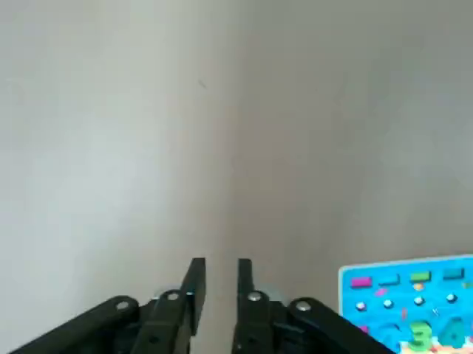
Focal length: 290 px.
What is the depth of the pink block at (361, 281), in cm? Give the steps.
Real span ≈ 2.4 cm
Endpoints: (351, 283), (371, 281)
Span in pixels = √((371 - 351)² + (283 - 281)²) = 20 px
Distance = focal length × real span / span in pixels = 290 × 2.4 / 20 = 34.8 cm
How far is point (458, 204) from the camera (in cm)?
31.5
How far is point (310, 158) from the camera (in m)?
0.30
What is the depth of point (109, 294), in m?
0.34
